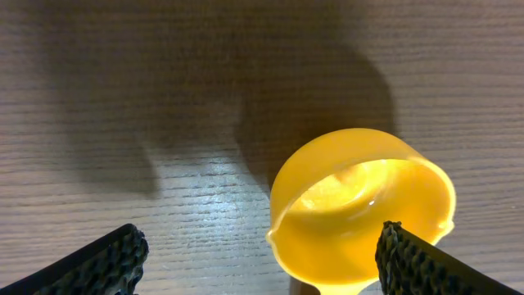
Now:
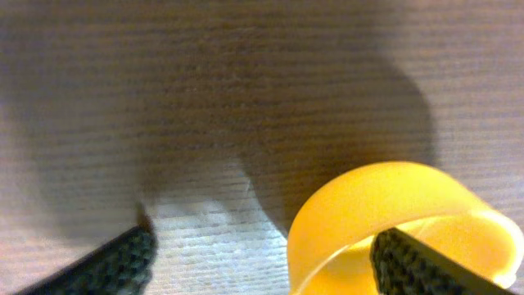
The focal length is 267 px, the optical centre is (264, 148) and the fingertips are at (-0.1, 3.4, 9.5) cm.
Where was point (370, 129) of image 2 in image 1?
[340, 104]
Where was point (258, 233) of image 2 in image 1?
[247, 194]
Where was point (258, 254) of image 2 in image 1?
[247, 214]
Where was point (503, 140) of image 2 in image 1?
[455, 116]
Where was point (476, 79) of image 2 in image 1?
[427, 64]
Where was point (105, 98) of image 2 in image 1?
[123, 74]
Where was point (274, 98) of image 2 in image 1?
[260, 77]
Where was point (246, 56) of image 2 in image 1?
[237, 42]
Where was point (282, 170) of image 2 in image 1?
[267, 138]
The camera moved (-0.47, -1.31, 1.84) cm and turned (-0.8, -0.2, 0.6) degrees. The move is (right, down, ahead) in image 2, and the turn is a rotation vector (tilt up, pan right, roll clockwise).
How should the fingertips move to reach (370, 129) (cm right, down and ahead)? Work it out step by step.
In image 1: (340, 104)
Lens distortion: small
Corrected for the turn = (340, 104) rotated by (0.8, 0.2, -0.6) degrees = (341, 99)
Parallax in y = 99 - 129 = -30 px
Pixels from centre = 99 - 148 = -49 px
Depth = (focal length * move down - pixels from centre * move ahead) / parallax = (267 * (-1.31) - (-49) * 1.84) / (-30) = (-349.77 - (-90.16)) / (-30) = -259.61 / (-30) = 8.7 cm
Right of the camera = (x - centre x) * depth / focal length = (370 - 264) * 8.7 / 267 = 3.5 cm
Down from the camera = (y - centre y) * depth / focal length = (129 - 148) * 8.7 / 267 = -0.6 cm
From the fingertips = (right, down, depth) - fingertips = (3.5, -0.6, 8.7) - (-0.1, 3.4, 9.5) = (3.6, -4.0, -0.8) cm
Is that point where the fingertips would close? no
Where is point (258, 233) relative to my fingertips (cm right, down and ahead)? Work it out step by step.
In image 1: (247, 194)
Lens distortion: small
Corrected for the turn = (247, 194) rotated by (0.8, 0.2, -0.6) degrees = (248, 190)
Parallax in y = 190 - 233 = -43 px
Pixels from centre = 190 - 148 = 42 px
Depth = (focal length * move down - pixels from centre * move ahead) / parallax = (267 * (-1.31) - 42 * 1.84) / (-43) = (-349.77 - 77.28) / (-43) = -427.05 / (-43) = 9.9 cm
Right of the camera = (x - centre x) * depth / focal length = (258 - 264) * 9.9 / 267 = -0.2 cm
Down from the camera = (y - centre y) * depth / focal length = (233 - 148) * 9.9 / 267 = 3.2 cm
From the fingertips = (right, down, depth) - fingertips = (-0.2, 3.2, 9.9) - (-0.1, 3.4, 9.5) = (-0.1, -0.2, 0.4) cm
Is that point where the fingertips would close? yes
